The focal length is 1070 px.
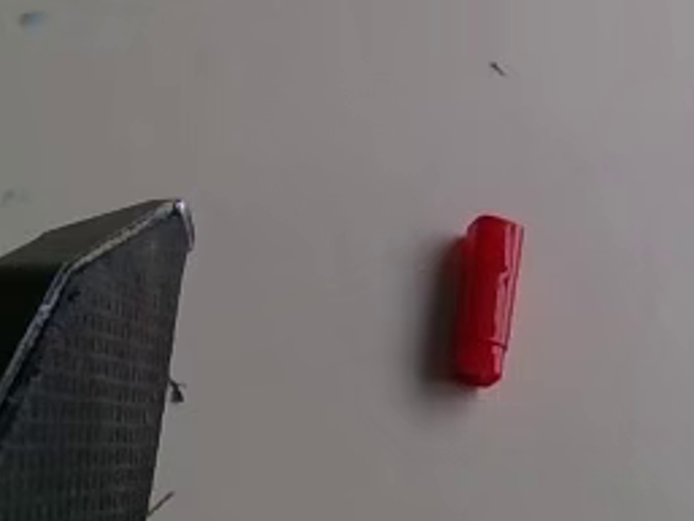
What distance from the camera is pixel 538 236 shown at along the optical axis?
0.719 feet

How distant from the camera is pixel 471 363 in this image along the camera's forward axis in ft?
0.65

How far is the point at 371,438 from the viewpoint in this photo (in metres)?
0.19

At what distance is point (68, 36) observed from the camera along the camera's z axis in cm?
20.9

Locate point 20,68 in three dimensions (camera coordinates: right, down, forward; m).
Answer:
(-0.062, -0.037, 0.203)

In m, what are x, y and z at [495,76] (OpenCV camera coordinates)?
(0.033, -0.041, 0.234)

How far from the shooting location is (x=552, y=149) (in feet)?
0.75

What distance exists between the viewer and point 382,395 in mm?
195

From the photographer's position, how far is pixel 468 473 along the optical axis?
0.635ft

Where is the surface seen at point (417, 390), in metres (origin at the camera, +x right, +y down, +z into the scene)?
(0.013, 0.024, 0.197)

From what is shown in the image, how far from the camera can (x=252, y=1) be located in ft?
0.74

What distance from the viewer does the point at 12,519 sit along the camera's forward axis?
2.60 inches

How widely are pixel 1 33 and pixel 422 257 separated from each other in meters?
0.09
